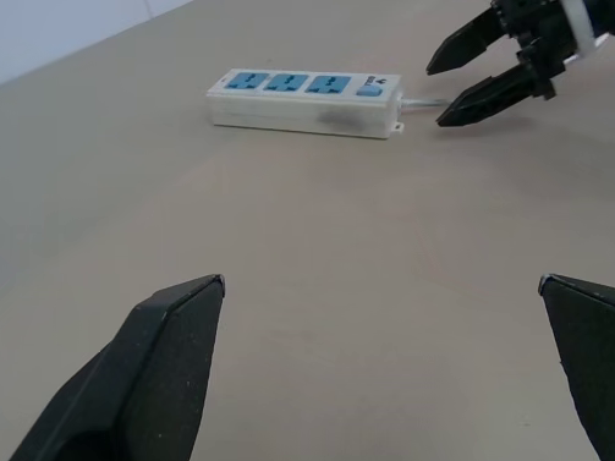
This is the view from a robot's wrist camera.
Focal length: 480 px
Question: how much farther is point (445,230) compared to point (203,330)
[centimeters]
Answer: 21.1 centimeters more distance.

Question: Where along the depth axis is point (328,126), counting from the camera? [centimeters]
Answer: Its depth is about 40.7 centimeters.

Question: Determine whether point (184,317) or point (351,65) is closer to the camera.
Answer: Point (184,317).

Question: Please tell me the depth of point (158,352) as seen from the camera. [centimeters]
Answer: Somewhere near 6.9 centimeters.

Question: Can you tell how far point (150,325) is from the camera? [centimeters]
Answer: About 7.2 centimeters from the camera.

